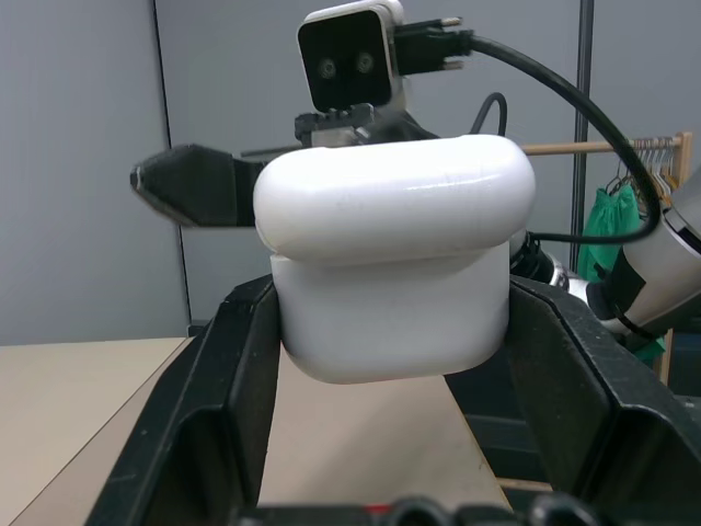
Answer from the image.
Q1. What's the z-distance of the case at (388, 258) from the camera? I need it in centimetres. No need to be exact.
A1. approximately 8 centimetres

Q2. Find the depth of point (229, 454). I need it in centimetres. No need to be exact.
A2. approximately 6 centimetres

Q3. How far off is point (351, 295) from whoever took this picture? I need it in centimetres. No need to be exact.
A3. approximately 9 centimetres

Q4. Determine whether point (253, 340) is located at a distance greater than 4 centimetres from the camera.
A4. yes

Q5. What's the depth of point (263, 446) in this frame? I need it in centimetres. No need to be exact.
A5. approximately 8 centimetres

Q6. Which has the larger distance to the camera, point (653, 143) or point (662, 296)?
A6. point (653, 143)

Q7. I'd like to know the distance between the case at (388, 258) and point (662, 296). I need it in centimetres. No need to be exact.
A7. approximately 27 centimetres

